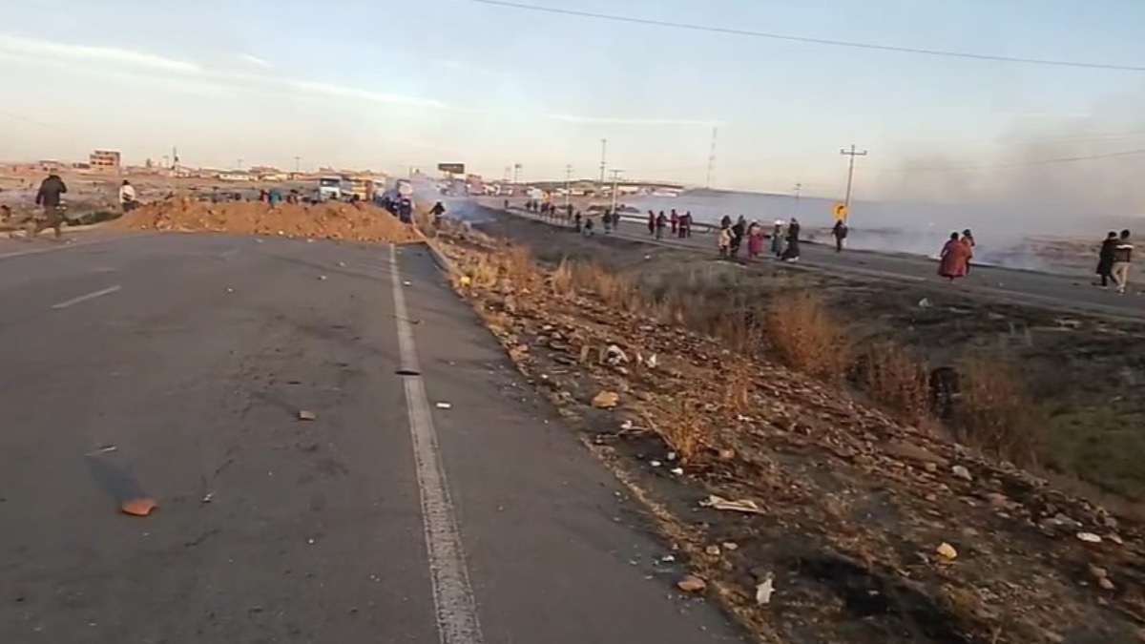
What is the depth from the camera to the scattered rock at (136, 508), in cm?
550.8
